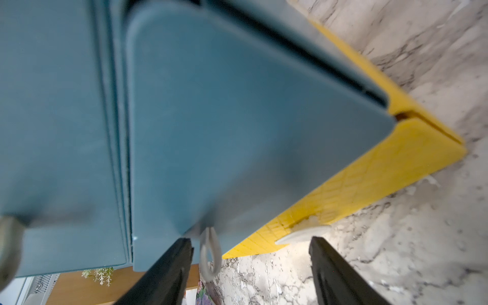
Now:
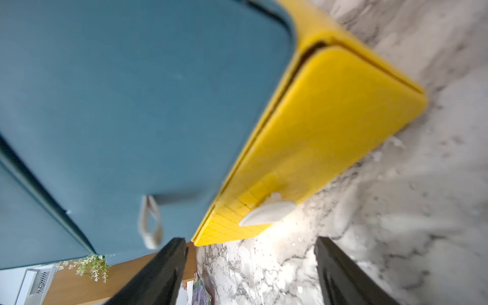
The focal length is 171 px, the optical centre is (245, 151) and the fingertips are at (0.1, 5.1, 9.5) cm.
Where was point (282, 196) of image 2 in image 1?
[318, 219]
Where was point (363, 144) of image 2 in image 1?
[403, 181]
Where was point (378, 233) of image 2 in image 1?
[412, 261]
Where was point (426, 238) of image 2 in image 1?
[461, 271]
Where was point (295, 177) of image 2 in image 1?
[336, 204]
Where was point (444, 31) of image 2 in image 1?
[479, 91]
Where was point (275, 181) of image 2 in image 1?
[319, 207]
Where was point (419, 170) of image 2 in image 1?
[454, 209]
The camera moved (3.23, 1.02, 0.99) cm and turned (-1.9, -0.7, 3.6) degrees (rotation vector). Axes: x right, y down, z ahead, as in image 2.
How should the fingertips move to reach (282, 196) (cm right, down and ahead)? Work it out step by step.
In image 1: (318, 219)
Lens distortion: small
Corrected for the turn = (318, 219) rotated by (1.9, 0.7, -3.6) degrees = (324, 208)
Parallax in x = 324 - 282 = 42 px
Pixels from centre = 324 - 245 = 79 px
Depth = (focal length * move right - pixels from centre * move ahead) / parallax = (171 * 3.23 - 79 * 0.99) / 42 = (552.33 - 78.21) / 42 = 474.12 / 42 = 11.3 cm
Right of the camera: about 2.4 cm
Down from the camera: about 2.7 cm
Offset = (right, down, depth) - fingertips = (2.4, 2.7, 11.3) - (0.1, 5.1, 9.5) = (2.3, -2.4, 1.8) cm
Would closing now pinch that exact spot? no
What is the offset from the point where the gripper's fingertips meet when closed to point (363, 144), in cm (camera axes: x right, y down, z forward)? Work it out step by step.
In image 1: (403, 181)
Lens distortion: small
Corrected for the turn = (403, 181) rotated by (1.9, 0.7, -3.6) degrees = (408, 165)
Parallax in x = 408 - 363 = 45 px
Pixels from centre = 408 - 245 = 163 px
Depth = (focal length * move right - pixels from centre * move ahead) / parallax = (171 * 3.23 - 163 * 0.99) / 45 = (552.33 - 161.37) / 45 = 390.96 / 45 = 8.7 cm
Right of the camera = (x - centre x) * depth / focal length = (363 - 245) * 8.7 / 171 = 6.0 cm
Down from the camera = (y - centre y) * depth / focal length = (144 - 151) * 8.7 / 171 = -0.4 cm
Offset = (right, down, depth) - fingertips = (6.0, -0.4, 8.7) - (0.1, 5.1, 9.5) = (5.9, -5.5, -0.8) cm
Would closing now pinch that exact spot? no
